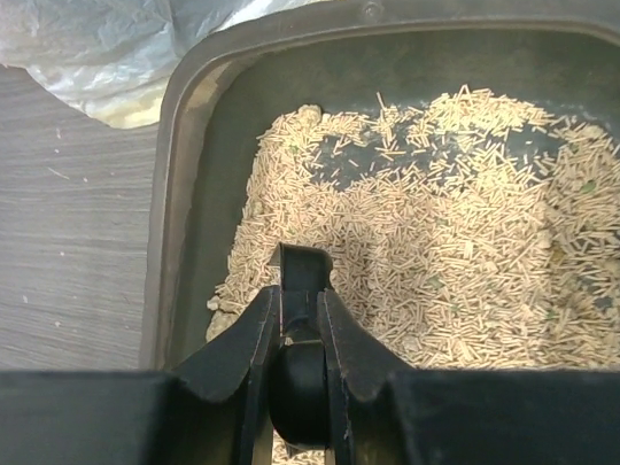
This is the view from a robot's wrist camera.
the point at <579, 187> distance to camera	22.5 centimetres
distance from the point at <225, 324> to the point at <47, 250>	24.0 centimetres
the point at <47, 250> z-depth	42.6 centimetres
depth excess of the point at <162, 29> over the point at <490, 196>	4.7 centimetres
